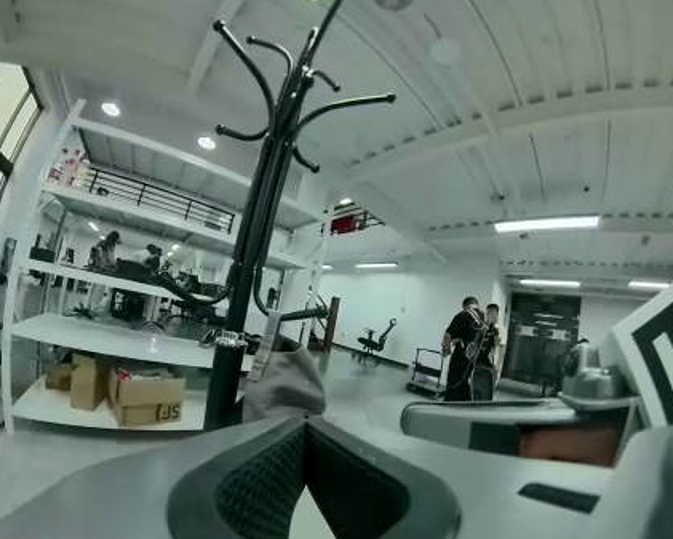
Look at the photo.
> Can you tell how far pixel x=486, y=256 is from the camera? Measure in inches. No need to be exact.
Measured from the camera, pixel x=486, y=256 is 171 in away.
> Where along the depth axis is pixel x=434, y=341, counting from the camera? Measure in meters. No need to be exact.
Pixel x=434, y=341 sits 4.47 m from the camera.
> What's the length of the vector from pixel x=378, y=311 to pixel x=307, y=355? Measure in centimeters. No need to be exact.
Between pixel x=378, y=311 and pixel x=307, y=355, the distance is 514 cm.
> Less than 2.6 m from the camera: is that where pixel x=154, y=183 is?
Yes
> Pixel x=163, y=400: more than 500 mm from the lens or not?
Yes
